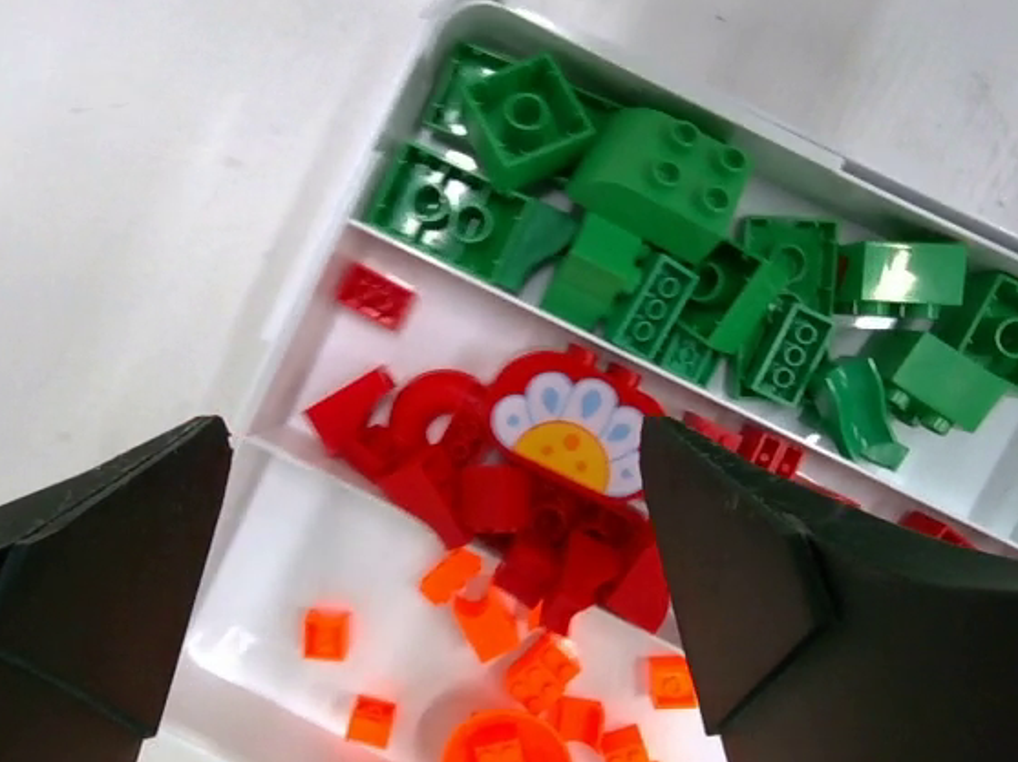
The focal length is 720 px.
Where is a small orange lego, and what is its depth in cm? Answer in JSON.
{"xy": [371, 719], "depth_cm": 26.2}
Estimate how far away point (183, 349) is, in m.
0.28
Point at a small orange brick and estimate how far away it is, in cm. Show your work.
Position in the image: (668, 677)
Edges: (669, 657), (673, 708)
Size in pixels = √((673 − 669)² + (708 − 657)²) = 51 px
Actual size ≈ 1.8 cm
Depth = focal length × actual size ÷ size in pixels = 720 × 1.8 ÷ 51 = 25.4 cm
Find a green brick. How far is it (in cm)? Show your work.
Position in the image: (664, 179)
Edges: (597, 142), (731, 217)
Size in pixels = √((731 − 597)² + (217 − 142)²) = 154 px
Actual size ≈ 4.6 cm
Depth = focal length × actual size ÷ size in pixels = 720 × 4.6 ÷ 154 = 21.5 cm
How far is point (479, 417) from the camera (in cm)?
24.5
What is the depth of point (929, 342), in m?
0.22
